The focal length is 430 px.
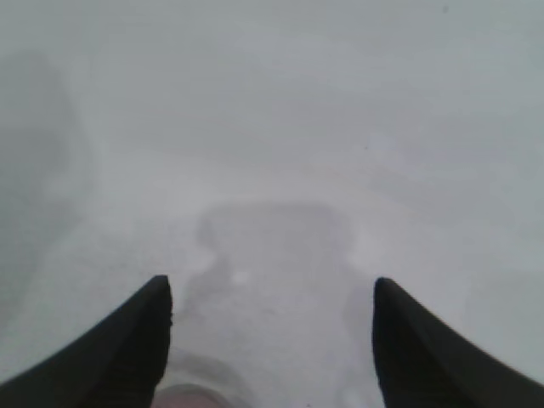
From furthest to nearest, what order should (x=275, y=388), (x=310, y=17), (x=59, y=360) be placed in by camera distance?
(x=310, y=17), (x=275, y=388), (x=59, y=360)

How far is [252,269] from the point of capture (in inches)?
9.21

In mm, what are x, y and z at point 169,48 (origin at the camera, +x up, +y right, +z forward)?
(89, -64, 265)

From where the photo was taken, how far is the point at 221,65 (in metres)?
0.262

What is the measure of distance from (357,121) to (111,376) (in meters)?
0.204

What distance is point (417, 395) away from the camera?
9.1 centimetres

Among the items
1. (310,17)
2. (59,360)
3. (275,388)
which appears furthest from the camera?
(310,17)

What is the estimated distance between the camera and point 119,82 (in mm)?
261

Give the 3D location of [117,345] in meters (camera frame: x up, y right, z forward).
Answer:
(-0.029, -0.030, 0.084)

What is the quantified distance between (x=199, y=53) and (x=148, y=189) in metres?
0.089

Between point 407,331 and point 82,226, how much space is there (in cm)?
19.9

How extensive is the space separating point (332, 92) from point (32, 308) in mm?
203

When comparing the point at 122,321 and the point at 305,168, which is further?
the point at 305,168

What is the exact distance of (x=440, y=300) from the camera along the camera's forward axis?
230 millimetres

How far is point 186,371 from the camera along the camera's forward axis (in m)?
0.223

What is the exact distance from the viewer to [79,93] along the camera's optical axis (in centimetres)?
26.0

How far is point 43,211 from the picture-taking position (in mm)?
244

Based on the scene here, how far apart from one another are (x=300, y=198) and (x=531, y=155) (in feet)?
0.433

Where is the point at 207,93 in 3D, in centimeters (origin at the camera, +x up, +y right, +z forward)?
(6.0, -4.0, 25.8)

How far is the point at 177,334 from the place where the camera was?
0.227 m

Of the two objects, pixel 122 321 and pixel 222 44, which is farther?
pixel 222 44

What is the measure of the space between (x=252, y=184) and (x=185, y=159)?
0.041 m
